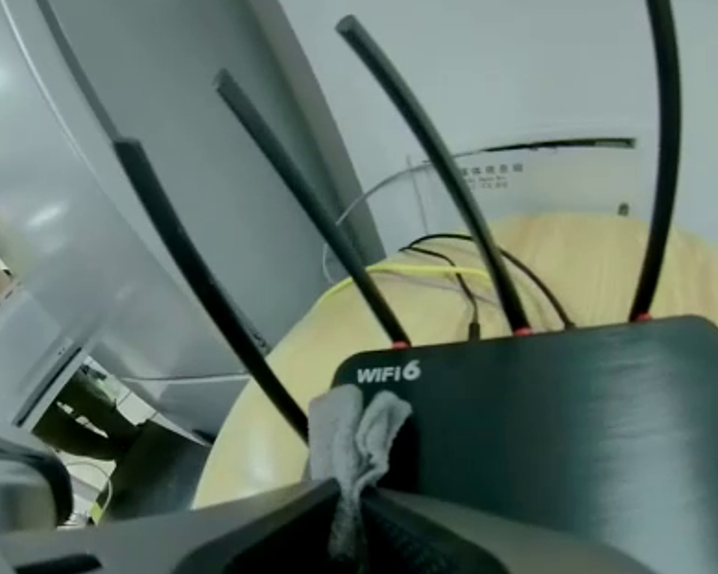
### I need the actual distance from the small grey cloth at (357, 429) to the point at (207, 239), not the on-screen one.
309 mm

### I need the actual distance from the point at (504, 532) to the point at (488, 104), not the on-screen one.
432 mm

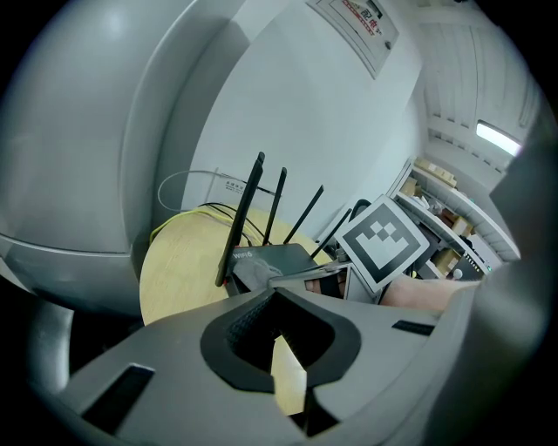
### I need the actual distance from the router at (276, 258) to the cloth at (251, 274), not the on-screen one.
104 mm

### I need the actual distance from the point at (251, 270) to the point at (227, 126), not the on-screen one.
450 mm

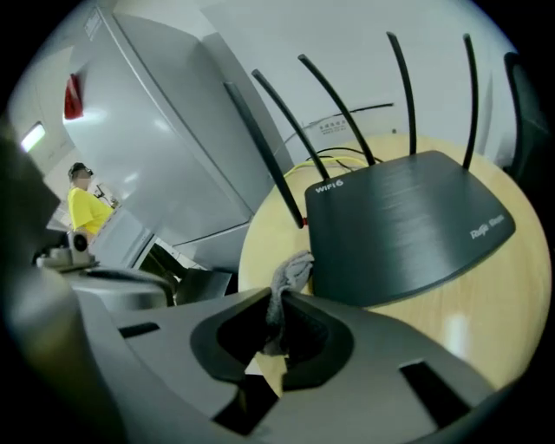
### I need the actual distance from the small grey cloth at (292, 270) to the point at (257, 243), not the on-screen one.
135 mm

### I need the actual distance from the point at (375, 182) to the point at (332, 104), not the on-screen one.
368 mm

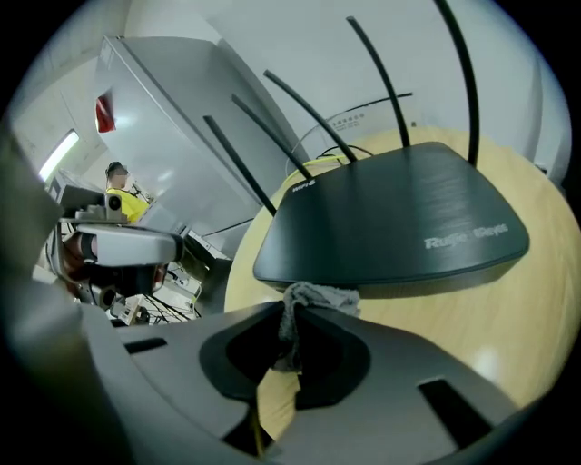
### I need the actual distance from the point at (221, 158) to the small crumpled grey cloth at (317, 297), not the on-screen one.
411 mm

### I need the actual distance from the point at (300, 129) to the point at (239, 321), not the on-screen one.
569 mm

